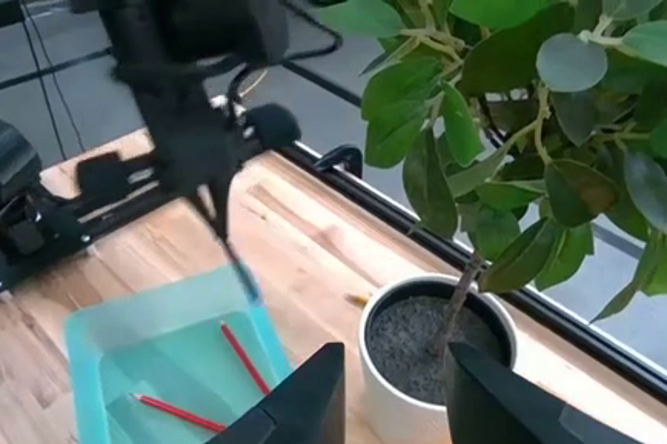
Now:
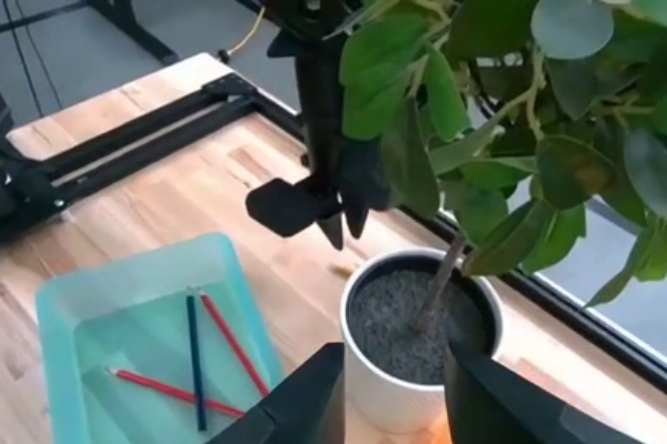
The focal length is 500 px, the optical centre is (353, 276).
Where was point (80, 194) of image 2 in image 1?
[105, 230]
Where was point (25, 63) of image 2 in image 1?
[47, 109]
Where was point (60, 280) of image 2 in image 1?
[86, 312]
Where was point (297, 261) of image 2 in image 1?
[316, 293]
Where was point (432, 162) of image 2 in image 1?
[450, 185]
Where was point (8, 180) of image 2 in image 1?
[38, 217]
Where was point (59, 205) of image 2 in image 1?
[85, 240]
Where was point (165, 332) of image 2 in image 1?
[187, 361]
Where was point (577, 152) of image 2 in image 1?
[581, 174]
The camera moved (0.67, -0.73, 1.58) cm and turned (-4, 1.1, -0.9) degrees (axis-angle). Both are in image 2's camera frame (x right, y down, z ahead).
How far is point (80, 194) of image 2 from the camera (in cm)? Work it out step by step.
Match in image 1: (105, 230)
Lens distortion: small
With the camera's turn undone = (105, 230) rotated by (4, -1.1, 0.9) degrees = (92, 190)
Parallax in x = 92 − 80 = 12 px
Pixels from centre = 92 − 353 = -261 px
Depth = (focal length × move right − pixels from centre × move ahead) ÷ parallax = (500 × 0.67 − (-261) × 1.58) ÷ 12 = (335 − (-412.38)) ÷ 12 = 747.38 ÷ 12 = 62.3 cm
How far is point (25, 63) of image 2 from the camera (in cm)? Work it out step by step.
Match in image 1: (47, 109)
Lens distortion: small
With the camera's turn undone = (47, 109) rotated by (4, -1.1, 0.9) degrees = (28, 62)
Parallax in x = 28 − 25 = 3 px, too small to triangulate
Estimated depth ≈ 225.0 cm
